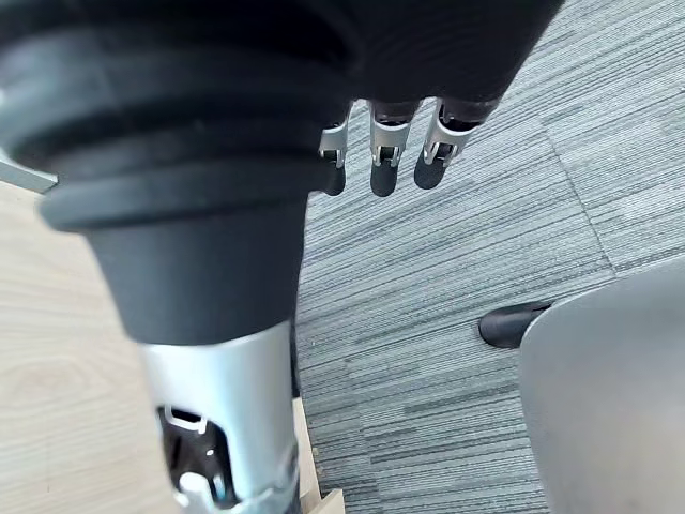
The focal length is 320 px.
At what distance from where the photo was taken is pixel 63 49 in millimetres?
39

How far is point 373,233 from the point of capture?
0.677 meters

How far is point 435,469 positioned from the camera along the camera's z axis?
55.1cm

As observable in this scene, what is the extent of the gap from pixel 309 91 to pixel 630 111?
728 mm

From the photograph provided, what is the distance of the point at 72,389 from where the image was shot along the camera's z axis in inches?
12.09

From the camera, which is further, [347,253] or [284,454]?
[347,253]

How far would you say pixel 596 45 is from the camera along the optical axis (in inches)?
22.12

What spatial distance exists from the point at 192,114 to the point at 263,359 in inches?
1.62

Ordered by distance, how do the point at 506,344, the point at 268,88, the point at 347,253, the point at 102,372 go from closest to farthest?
the point at 268,88, the point at 102,372, the point at 506,344, the point at 347,253

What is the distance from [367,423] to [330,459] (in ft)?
0.356

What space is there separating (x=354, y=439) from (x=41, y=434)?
0.488 metres

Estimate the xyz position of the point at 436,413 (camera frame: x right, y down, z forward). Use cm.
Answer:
(18.0, 25.4, 56.6)

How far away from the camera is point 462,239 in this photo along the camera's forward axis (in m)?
0.600

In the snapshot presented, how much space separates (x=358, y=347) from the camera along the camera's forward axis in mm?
646

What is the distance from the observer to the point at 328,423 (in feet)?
2.118

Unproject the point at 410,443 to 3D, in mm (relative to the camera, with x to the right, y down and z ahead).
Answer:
(137, 311, 575)

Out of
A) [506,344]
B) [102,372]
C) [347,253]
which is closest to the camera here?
[102,372]

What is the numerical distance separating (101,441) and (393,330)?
46.6 cm

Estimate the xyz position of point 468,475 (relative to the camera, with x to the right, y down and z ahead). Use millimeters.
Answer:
(222, 341, 529)

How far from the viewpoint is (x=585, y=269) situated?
51.4 cm

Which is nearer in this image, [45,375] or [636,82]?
[45,375]

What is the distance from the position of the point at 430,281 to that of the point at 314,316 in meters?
0.257

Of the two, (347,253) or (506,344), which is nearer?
(506,344)
